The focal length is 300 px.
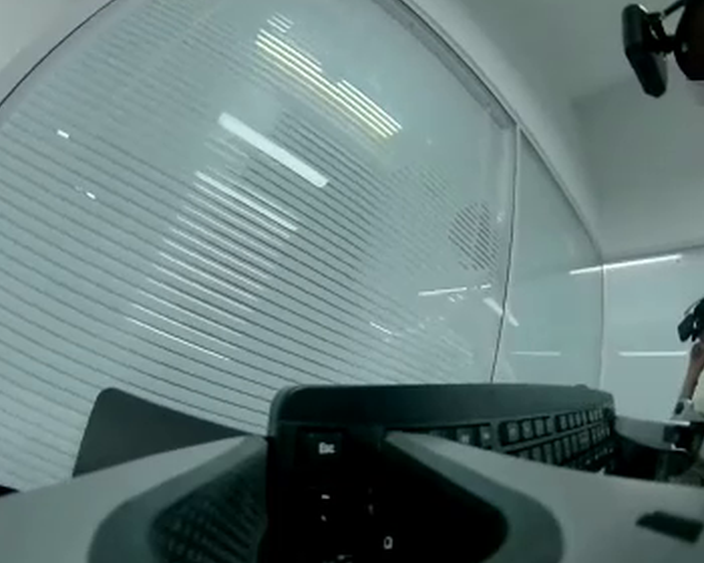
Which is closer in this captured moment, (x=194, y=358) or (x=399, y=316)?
(x=194, y=358)

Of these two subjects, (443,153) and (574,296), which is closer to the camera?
(443,153)

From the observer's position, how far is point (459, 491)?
74 mm

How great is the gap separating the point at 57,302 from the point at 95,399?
14.1 centimetres

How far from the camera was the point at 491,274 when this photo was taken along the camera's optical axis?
85.8 cm

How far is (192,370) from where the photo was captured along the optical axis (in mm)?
394

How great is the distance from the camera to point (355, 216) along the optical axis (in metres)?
0.602

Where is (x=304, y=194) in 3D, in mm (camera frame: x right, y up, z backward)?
(-85, 162, -542)

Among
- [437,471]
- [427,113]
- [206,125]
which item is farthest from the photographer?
[427,113]

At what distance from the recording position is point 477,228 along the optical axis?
33.48 inches

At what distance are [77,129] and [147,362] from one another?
1.209 feet

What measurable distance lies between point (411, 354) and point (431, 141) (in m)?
0.570

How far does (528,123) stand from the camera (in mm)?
1139

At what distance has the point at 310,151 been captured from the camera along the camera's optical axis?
0.562 m

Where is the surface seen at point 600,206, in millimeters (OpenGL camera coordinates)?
(1546, 473, -1600)

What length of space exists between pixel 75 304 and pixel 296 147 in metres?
0.453

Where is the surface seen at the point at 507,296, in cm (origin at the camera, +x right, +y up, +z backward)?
(47.8, -4.4, -88.4)

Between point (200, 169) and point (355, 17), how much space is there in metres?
0.681

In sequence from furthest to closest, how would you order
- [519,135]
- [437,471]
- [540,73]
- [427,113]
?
[540,73] > [519,135] > [427,113] > [437,471]

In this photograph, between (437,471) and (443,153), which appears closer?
(437,471)

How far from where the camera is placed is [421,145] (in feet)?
2.495

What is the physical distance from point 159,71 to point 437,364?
81.5 cm

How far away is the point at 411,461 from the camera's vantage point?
9.4 centimetres
